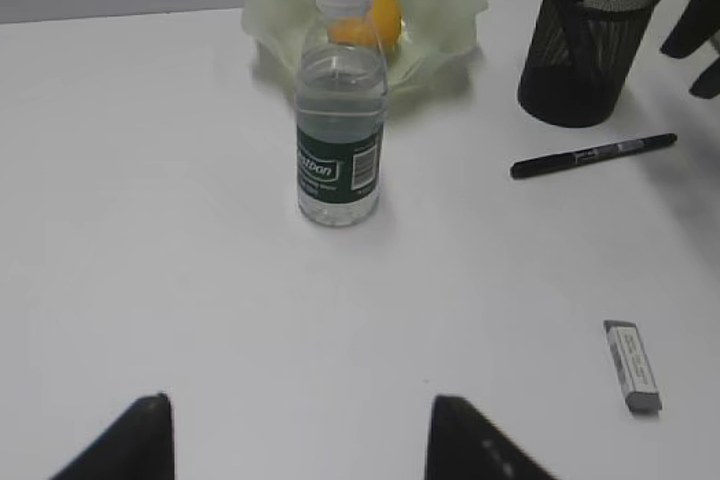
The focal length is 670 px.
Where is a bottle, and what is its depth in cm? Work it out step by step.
Position in the image: (342, 70)
Edge pixels: (296, 93), (386, 93)
Apparent size = 386 - 296 = 90 px
Actual size ≈ 5.5 cm
Depth = focal length · actual size / apparent size = 670 · 5.5 / 90 = 40.9 cm
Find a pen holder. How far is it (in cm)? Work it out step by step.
Position in the image: (587, 40)
Edge pixels: (537, 22), (630, 62)
Apparent size = √((630 - 537)² + (62 - 22)²) = 101 px
Actual size ≈ 7.4 cm
Depth = focal length · actual size / apparent size = 670 · 7.4 / 101 = 49.1 cm
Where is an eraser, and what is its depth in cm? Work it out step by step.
Position in the image: (627, 345)
Edge pixels: (617, 320), (647, 413)
Apparent size = √((647 - 617)² + (413 - 320)²) = 98 px
Actual size ≈ 5.8 cm
Depth = focal length · actual size / apparent size = 670 · 5.8 / 98 = 39.7 cm
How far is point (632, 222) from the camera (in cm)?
47.6
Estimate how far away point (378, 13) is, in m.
0.585
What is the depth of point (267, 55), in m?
0.621
